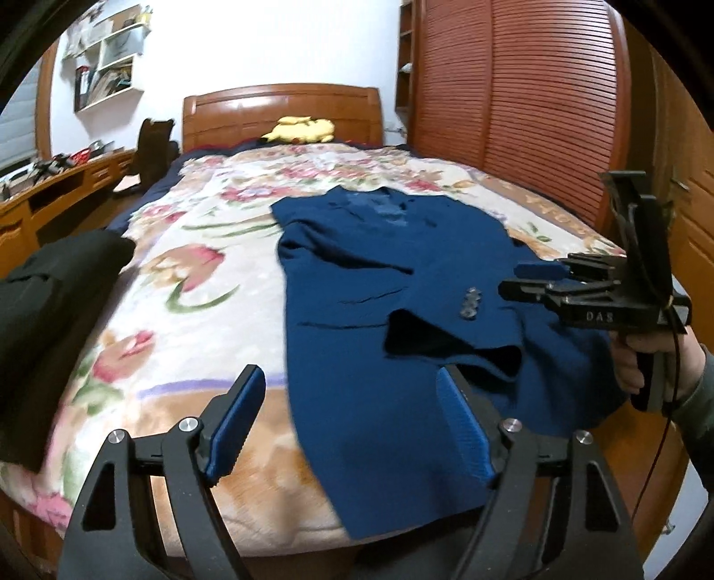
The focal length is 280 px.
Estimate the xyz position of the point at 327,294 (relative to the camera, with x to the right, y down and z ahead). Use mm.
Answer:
(-25, -6, 296)

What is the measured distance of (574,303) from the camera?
0.156 m

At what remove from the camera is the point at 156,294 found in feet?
0.954

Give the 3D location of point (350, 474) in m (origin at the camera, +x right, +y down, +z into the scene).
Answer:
(0.000, 0.100, 0.135)

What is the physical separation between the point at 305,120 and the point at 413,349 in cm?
176.8

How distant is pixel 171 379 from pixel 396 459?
18.1 centimetres

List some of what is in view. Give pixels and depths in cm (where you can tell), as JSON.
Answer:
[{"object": "folded black garment", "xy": [49, 321]}, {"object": "slatted wardrobe", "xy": [513, 112], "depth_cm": 83.4}, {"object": "wooden headboard", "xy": [281, 112], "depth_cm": 150.3}, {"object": "yellow plush toy", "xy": [301, 130], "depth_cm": 146.1}, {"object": "dark blue suit jacket", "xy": [357, 286], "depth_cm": 31.2}]

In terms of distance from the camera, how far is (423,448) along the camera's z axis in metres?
0.149

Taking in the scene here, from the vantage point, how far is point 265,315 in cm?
27.4

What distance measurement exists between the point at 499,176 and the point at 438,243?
38.63 inches

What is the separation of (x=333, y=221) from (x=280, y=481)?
1.201 ft

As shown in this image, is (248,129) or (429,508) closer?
(429,508)

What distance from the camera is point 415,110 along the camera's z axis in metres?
1.484

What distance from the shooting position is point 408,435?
0.158 meters

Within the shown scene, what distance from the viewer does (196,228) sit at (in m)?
0.470

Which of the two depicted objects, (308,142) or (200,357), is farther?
(308,142)

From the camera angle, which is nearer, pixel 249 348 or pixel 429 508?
pixel 429 508

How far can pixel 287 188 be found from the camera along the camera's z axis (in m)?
0.730
